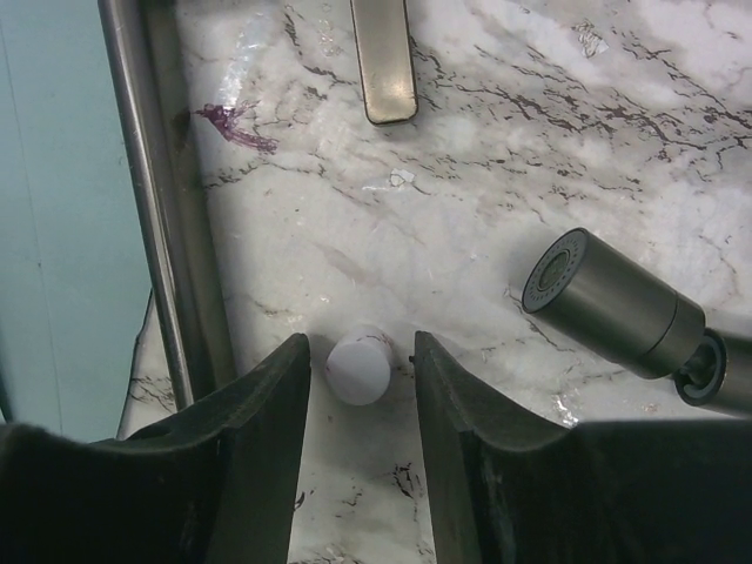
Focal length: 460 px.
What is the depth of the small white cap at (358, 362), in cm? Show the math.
Physical span ≈ 2.0 cm
Edges: (338, 342), (386, 390)
Span in pixels = √((386 − 338)² + (390 − 342)²) = 68 px
Distance from the camera = focal length × physical span ÷ span in pixels = 460 × 2.0 ÷ 68 = 13.5 cm
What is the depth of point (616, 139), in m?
0.139
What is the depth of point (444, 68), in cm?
14.1
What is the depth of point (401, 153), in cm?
14.5
